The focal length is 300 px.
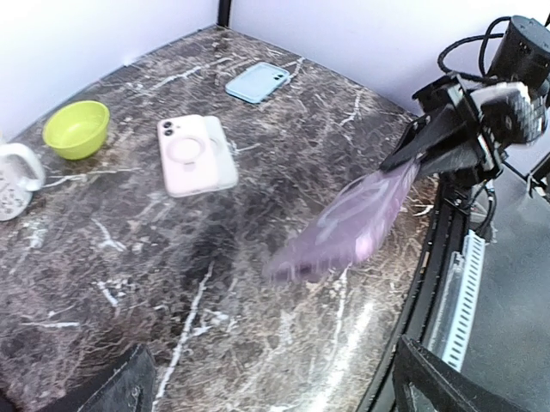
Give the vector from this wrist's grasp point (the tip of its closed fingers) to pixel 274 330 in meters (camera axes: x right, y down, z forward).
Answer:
(0.005, 0.087, 0.224)

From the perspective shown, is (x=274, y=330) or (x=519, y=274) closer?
(x=274, y=330)

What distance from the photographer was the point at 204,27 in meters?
0.762

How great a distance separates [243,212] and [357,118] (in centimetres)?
33.2

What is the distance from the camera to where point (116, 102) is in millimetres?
492

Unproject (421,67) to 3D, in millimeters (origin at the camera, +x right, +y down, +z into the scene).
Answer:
(376, -343, 600)

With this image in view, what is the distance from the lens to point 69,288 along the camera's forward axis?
296 millimetres

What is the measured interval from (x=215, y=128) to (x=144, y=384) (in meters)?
0.432

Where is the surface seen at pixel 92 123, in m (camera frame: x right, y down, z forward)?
(-0.297, -0.142, 0.425)

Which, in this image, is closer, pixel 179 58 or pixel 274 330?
pixel 274 330

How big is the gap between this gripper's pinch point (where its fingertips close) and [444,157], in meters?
0.199

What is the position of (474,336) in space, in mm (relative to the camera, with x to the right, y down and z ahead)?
(309, 193, 337)

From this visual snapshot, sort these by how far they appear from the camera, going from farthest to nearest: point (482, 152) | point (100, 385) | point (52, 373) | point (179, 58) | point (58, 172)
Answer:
1. point (179, 58)
2. point (58, 172)
3. point (52, 373)
4. point (482, 152)
5. point (100, 385)

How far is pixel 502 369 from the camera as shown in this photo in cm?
30.7

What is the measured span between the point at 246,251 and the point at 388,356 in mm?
226

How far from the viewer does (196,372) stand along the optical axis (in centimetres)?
27.5

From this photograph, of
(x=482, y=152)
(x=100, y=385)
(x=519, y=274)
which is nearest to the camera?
(x=100, y=385)

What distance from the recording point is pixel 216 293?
331 mm

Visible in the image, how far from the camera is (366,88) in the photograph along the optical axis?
650mm

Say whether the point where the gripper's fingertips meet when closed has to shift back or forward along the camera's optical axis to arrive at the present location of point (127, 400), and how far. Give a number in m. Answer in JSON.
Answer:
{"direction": "back", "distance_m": 0.019}

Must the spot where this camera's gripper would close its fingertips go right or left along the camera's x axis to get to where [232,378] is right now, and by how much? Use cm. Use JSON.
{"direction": "left", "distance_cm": 4.1}

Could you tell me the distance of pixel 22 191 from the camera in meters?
0.320

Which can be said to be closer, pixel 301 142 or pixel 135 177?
pixel 135 177

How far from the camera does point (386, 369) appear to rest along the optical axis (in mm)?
304

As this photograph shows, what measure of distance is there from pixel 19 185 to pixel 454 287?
655 millimetres

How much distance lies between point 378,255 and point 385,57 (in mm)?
529

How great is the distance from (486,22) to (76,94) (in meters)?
0.899
